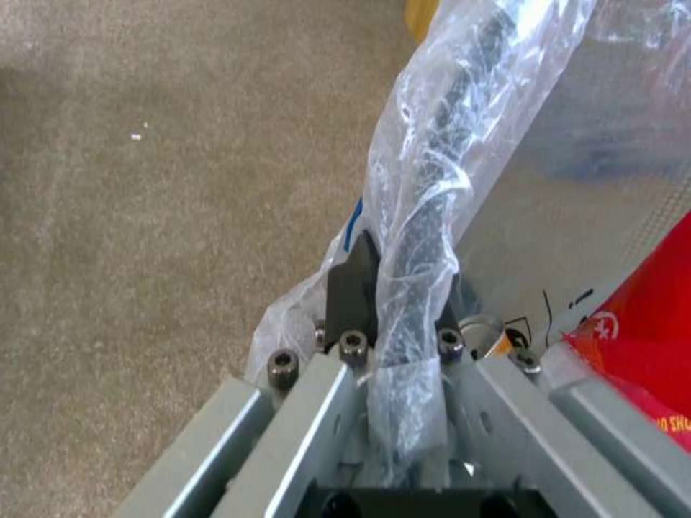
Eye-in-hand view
How far away does the point at (118, 229) sit from the point where this was shot? Report lengths in centimetres.
40.6 cm.
Length of the straight line joining the point at (134, 67) and the point at (264, 21)? Report lengths in centimetres.
23.9 cm.
Give me the depth of the point at (221, 145). Report lengths in centimetres.
49.4 cm.
